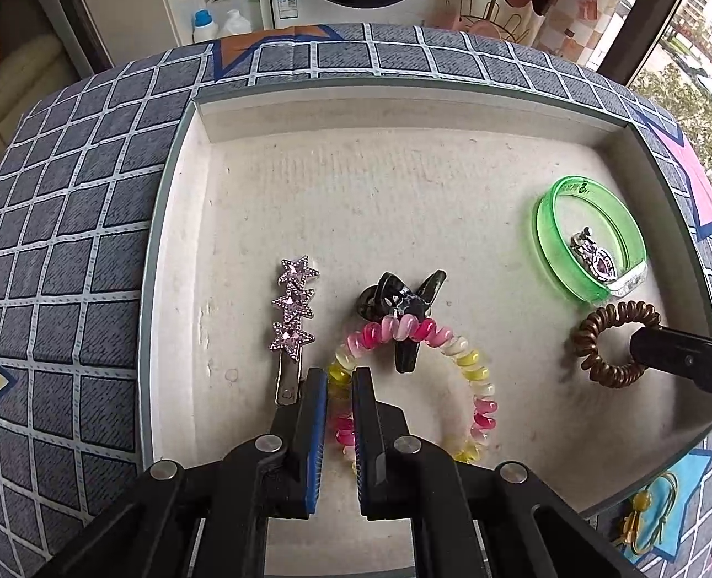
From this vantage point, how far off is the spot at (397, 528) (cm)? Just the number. 11.1
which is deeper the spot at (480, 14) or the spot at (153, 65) spot at (480, 14)
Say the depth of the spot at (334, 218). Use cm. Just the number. 15.4
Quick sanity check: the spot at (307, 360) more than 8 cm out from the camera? yes
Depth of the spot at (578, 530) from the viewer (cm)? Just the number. 4.5
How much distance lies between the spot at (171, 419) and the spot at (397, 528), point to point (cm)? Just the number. 9.7
